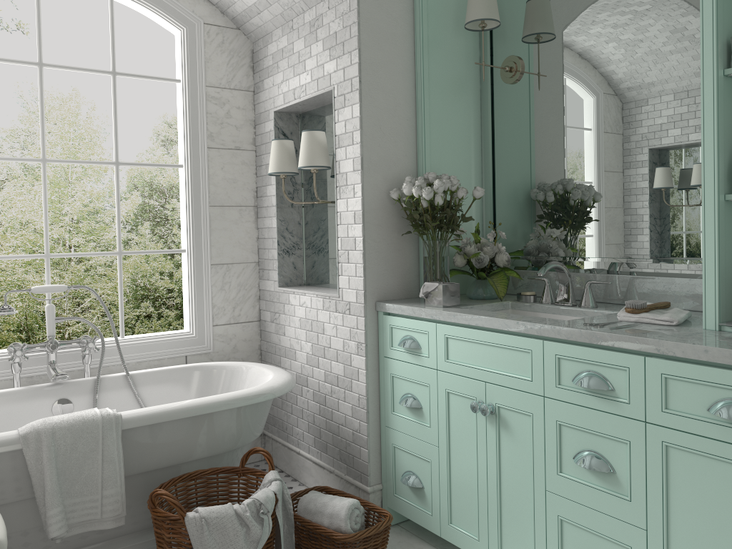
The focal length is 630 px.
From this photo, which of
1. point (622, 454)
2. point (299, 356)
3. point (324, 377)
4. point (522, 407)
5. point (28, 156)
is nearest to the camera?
point (622, 454)

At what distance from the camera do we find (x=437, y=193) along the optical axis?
118 inches

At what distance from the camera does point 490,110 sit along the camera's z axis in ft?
11.4

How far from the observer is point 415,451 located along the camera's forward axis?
2.99 metres

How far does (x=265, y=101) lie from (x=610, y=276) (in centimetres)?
232

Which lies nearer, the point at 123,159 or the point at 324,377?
the point at 324,377

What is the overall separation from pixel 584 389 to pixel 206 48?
9.88 ft

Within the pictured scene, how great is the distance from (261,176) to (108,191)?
5.18 m

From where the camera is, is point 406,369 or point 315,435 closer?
point 406,369

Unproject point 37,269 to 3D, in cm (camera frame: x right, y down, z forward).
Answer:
(-414, 28, 798)

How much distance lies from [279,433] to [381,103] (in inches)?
84.4

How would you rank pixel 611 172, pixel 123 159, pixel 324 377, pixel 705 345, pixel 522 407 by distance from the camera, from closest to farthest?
pixel 705 345, pixel 522 407, pixel 611 172, pixel 324 377, pixel 123 159

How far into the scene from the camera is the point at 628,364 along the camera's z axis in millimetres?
2065

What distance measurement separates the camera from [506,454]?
8.29 ft

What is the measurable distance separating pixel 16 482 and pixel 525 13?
315cm

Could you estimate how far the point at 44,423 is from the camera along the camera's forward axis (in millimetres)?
2441

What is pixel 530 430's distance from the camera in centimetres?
242

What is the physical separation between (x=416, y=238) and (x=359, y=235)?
0.35 m

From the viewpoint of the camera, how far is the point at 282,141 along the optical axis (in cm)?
369

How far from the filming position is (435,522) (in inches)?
114

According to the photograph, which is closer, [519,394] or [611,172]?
[519,394]

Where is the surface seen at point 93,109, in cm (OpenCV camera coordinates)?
(-359, -183, 834)

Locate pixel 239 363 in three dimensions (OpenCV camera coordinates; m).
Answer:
(-0.72, 0.66, 3.63)
